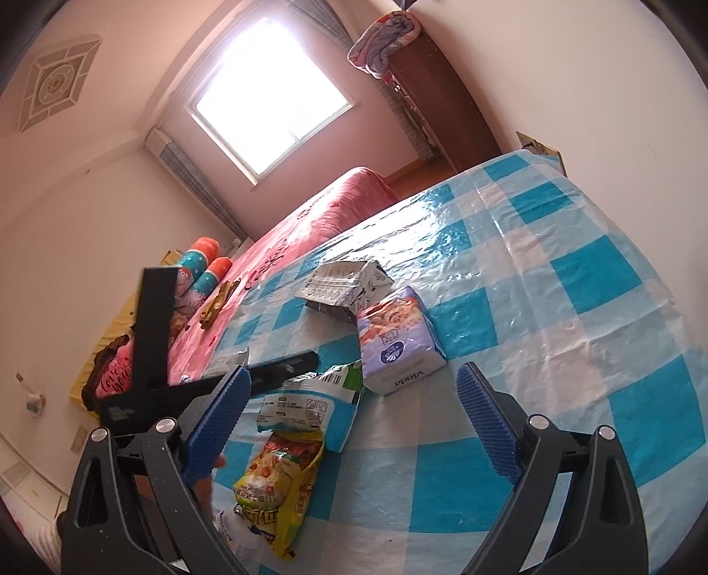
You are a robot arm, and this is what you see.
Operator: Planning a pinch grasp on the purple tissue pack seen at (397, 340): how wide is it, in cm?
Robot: 5.3 cm.
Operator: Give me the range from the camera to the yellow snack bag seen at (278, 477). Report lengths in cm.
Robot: 14.3 cm.
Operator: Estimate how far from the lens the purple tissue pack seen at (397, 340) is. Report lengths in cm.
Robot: 17.7 cm.
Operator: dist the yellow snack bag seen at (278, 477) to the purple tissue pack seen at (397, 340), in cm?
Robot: 12.4 cm.
